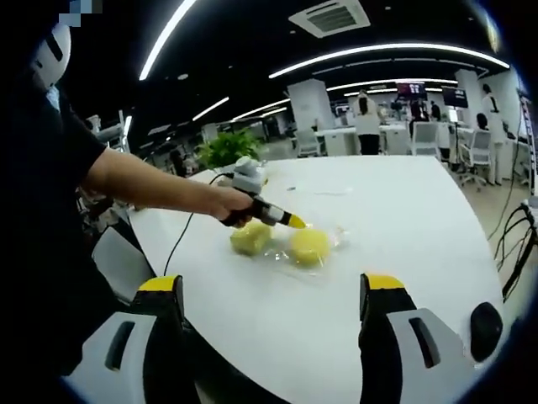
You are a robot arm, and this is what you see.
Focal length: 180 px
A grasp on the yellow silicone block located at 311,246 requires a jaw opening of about 7.6 centimeters.
